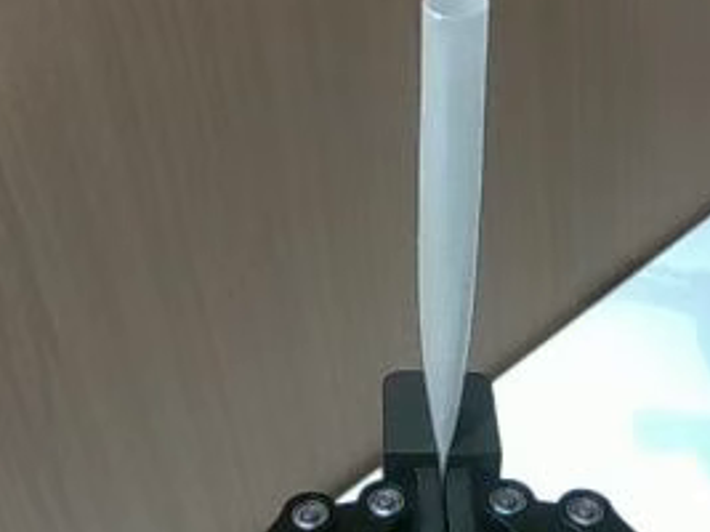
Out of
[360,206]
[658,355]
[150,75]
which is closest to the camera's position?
[150,75]

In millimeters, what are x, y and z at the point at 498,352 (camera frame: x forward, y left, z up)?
(566, -77, -46)

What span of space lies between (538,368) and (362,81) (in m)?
0.21

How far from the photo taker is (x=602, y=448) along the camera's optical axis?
0.50 meters

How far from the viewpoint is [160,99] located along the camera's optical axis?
1.193 ft

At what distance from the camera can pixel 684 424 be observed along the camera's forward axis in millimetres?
511

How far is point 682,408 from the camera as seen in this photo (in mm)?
521

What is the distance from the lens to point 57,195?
350 mm

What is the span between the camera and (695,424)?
511mm

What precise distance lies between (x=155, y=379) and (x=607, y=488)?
210mm

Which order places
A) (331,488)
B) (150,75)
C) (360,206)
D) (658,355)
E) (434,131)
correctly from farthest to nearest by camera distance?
(658,355) > (331,488) > (360,206) > (150,75) > (434,131)

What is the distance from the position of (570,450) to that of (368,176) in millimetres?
165

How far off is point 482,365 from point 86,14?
30.4cm

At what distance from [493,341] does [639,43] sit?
7.03 inches

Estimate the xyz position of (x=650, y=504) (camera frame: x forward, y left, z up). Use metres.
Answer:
(0.470, -0.131, -0.105)

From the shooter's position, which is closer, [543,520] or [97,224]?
[543,520]

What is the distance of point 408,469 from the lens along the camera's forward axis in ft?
0.51

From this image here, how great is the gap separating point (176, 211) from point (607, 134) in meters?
0.28

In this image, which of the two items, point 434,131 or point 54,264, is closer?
point 434,131

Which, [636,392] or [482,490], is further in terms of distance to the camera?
[636,392]

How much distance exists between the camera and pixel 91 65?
13.40 inches

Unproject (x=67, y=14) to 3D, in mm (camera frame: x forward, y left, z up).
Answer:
(328, 91, 79)

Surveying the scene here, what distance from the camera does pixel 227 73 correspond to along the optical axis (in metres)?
0.38
